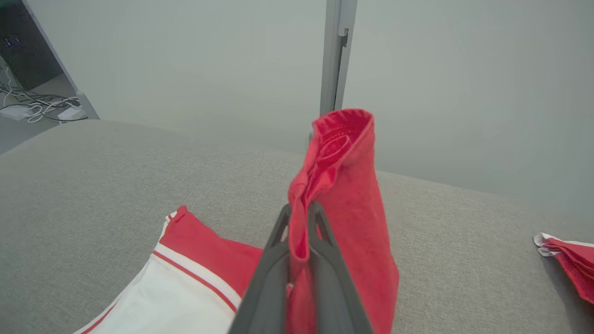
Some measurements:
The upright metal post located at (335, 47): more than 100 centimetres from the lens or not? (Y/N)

N

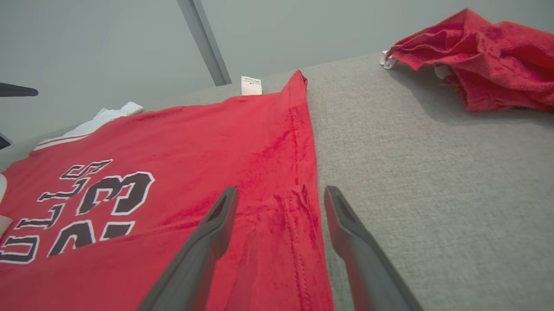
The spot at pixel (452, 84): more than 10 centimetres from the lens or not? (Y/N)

Y

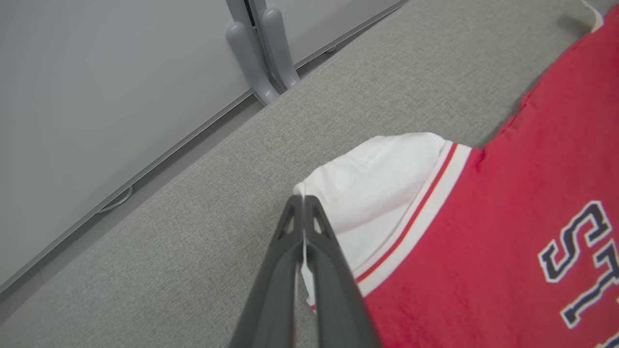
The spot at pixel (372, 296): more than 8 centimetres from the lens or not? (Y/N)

Y

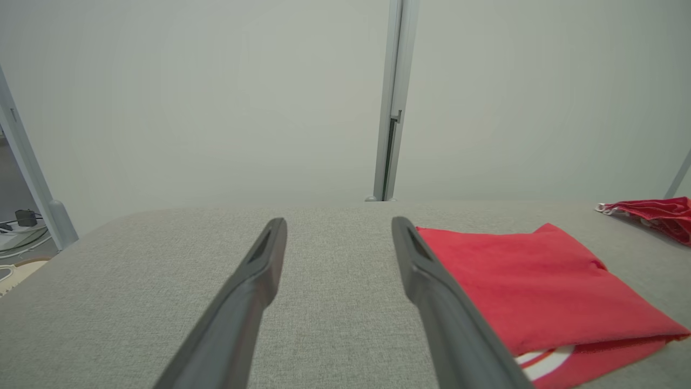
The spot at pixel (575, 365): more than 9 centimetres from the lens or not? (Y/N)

Y

